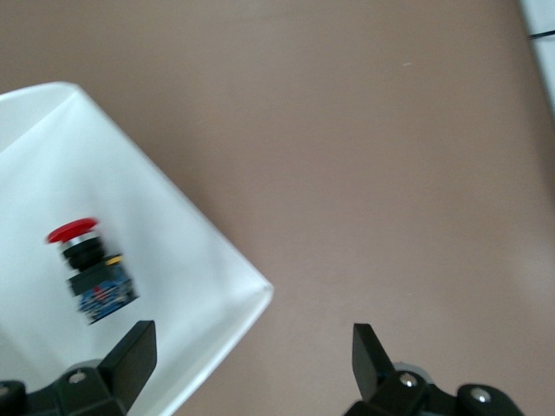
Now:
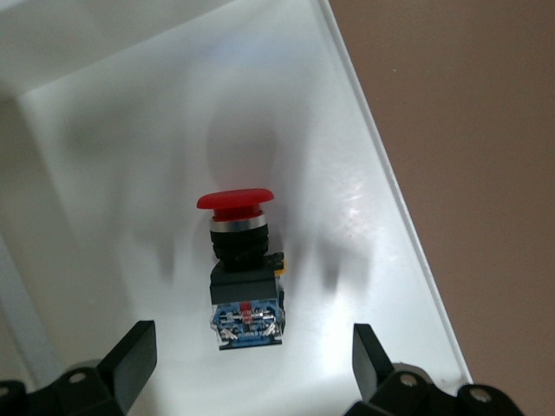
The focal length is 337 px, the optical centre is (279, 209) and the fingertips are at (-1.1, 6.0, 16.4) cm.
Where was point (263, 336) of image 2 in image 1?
[115, 303]
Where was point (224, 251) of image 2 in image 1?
[74, 260]
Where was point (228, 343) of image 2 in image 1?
[93, 318]
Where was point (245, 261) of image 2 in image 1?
[88, 261]
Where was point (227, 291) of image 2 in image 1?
[81, 284]
